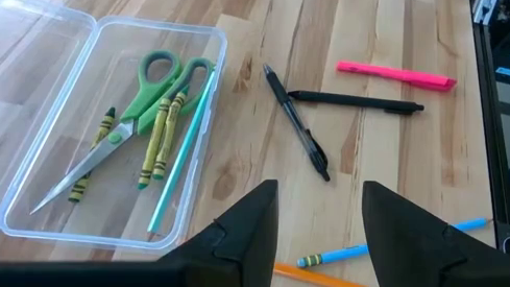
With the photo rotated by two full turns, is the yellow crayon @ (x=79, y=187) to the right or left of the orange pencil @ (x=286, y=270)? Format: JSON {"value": "left"}
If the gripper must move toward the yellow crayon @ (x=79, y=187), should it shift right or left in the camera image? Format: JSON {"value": "left"}
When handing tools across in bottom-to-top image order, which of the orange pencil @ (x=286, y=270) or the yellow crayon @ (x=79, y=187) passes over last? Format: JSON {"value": "the yellow crayon"}
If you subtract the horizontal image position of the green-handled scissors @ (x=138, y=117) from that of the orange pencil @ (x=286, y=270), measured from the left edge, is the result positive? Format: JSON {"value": "yes"}
